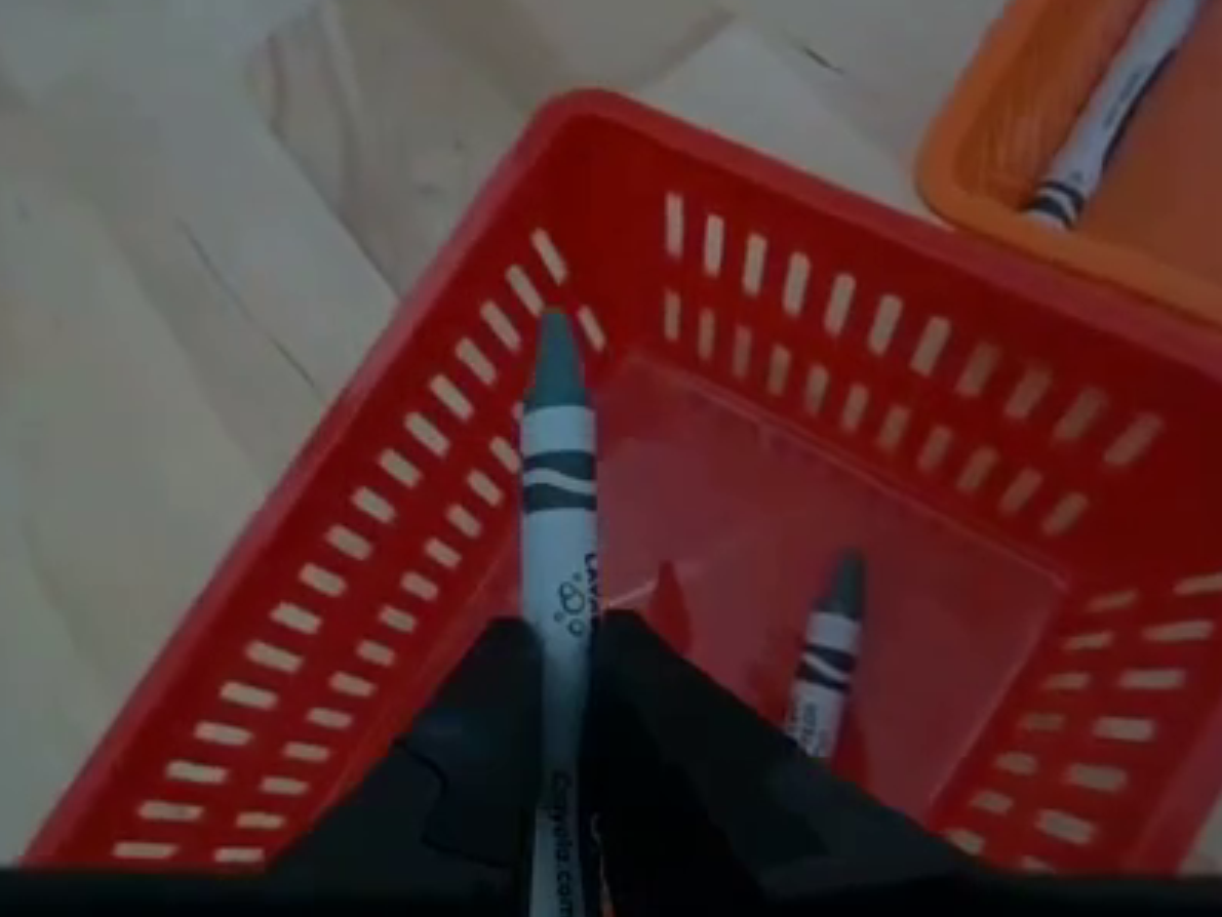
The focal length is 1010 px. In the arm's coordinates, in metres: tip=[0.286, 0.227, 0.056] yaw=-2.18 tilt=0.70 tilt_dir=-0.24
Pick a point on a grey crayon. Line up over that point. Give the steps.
Grey crayon: at (552, 564)
Where the gripper would land: (651, 694)
Offset right in the picture ≈ 0.001 m
Offset up in the picture ≈ 0.007 m
Picture right, in the arm's axes = (cos(yaw), sin(yaw)) = (cos(-2.18), sin(-2.18)) = (-0.572, -0.820)
Picture up, in the arm's axes = (-sin(yaw), cos(yaw)) = (0.820, -0.572)
Move = offset right · picture right + offset up · picture up = 0.001 · (-0.572, -0.820) + 0.007 · (0.820, -0.572) = (0.005, -0.005) m
New position = tip + move = (0.286, 0.227) + (0.005, -0.005) = (0.291, 0.222) m
Length of the move = √(0.005² + (-0.005)²) = 0.007 m
Lined up before the move (within 0.02 m)? 0.007 < 0.02, so yes
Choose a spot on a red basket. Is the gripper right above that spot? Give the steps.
Red basket: at (398, 564)
Where the gripper would land: (651, 694)
Offset right in the picture ≈ -0.039 m
Offset up in the picture ≈ 0.021 m
Picture right, in the arm's axes = (cos(yaw), sin(yaw)) = (cos(-2.18), sin(-2.18)) = (-0.572, -0.820)
Picture up, in the arm's axes = (-sin(yaw), cos(yaw)) = (0.820, -0.572)
Move = offset right · picture right + offset up · picture up = -0.039 · (-0.572, -0.820) + 0.021 · (0.820, -0.572) = (0.040, 0.020) m
New position = tip + move = (0.286, 0.227) + (0.040, 0.020) = (0.326, 0.247) m
Length of the move = √(0.040² + 0.020²) = 0.045 m
Lined up (within 0.02 m)? 0.045 ≥ 0.02, so no
